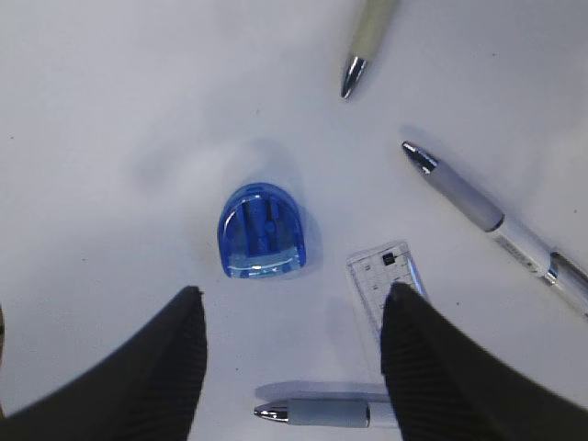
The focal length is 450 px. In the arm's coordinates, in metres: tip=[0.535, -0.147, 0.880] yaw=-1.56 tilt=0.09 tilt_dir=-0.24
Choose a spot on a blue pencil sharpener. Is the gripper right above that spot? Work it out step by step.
Blue pencil sharpener: at (260, 227)
Going straight down, the gripper lands at: (284, 211)
Error right in the picture ≈ -0.010 m
Error up in the picture ≈ -0.007 m
Picture right, in the arm's axes = (cos(yaw), sin(yaw)) = (cos(-1.56), sin(-1.56)) = (0.011, -1.000)
Picture up, in the arm's axes = (-sin(yaw), cos(yaw)) = (1.000, 0.011)
Move = error right × picture right + error up × picture up = -0.010 × (0.011, -1.000) + (-0.007) × (1.000, 0.011) = (-0.007, 0.010) m
Target = tip + move = (0.535, -0.147) + (-0.007, 0.010) = (0.528, -0.137) m
Distance to move = √((-0.007)² + 0.010²) = 0.012 m
Lined up (within 0.02 m)? 0.012 < 0.02, so yes
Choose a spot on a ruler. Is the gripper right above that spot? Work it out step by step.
Ruler: at (374, 268)
Going straight down, the gripper lands at: (284, 211)
Error right in the picture ≈ 0.043 m
Error up in the picture ≈ -0.034 m
Picture right, in the arm's axes = (cos(yaw), sin(yaw)) = (cos(-1.56), sin(-1.56)) = (0.011, -1.000)
Picture up, in the arm's axes = (-sin(yaw), cos(yaw)) = (1.000, 0.011)
Move = error right × picture right + error up × picture up = 0.043 × (0.011, -1.000) + (-0.034) × (1.000, 0.011) = (-0.034, -0.043) m
Target = tip + move = (0.535, -0.147) + (-0.034, -0.043) = (0.501, -0.190) m
Distance to move = √((-0.034)² + (-0.043)²) = 0.055 m
Lined up (within 0.02 m)? 0.055 ≥ 0.02, so no
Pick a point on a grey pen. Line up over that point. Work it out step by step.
Grey pen: at (546, 264)
Going straight down, the gripper lands at: (284, 211)
Error right in the picture ≈ 0.118 m
Error up in the picture ≈ -0.029 m
Picture right, in the arm's axes = (cos(yaw), sin(yaw)) = (cos(-1.56), sin(-1.56)) = (0.011, -1.000)
Picture up, in the arm's axes = (-sin(yaw), cos(yaw)) = (1.000, 0.011)
Move = error right × picture right + error up × picture up = 0.118 × (0.011, -1.000) + (-0.029) × (1.000, 0.011) = (-0.028, -0.118) m
Target = tip + move = (0.535, -0.147) + (-0.028, -0.118) = (0.507, -0.265) m
Distance to move = √((-0.028)² + (-0.118)²) = 0.121 m
Already lined up (within 0.02 m)? 0.121 ≥ 0.02, so no
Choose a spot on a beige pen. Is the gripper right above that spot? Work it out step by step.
Beige pen: at (377, 16)
Going straight down, the gripper lands at: (284, 211)
Error right in the picture ≈ 0.037 m
Error up in the picture ≈ 0.075 m
Picture right, in the arm's axes = (cos(yaw), sin(yaw)) = (cos(-1.56), sin(-1.56)) = (0.011, -1.000)
Picture up, in the arm's axes = (-sin(yaw), cos(yaw)) = (1.000, 0.011)
Move = error right × picture right + error up × picture up = 0.037 × (0.011, -1.000) + 0.075 × (1.000, 0.011) = (0.075, -0.036) m
Target = tip + move = (0.535, -0.147) + (0.075, -0.036) = (0.610, -0.183) m
Distance to move = √(0.075² + (-0.036)²) = 0.083 m
Lined up (within 0.02 m)? 0.083 ≥ 0.02, so no
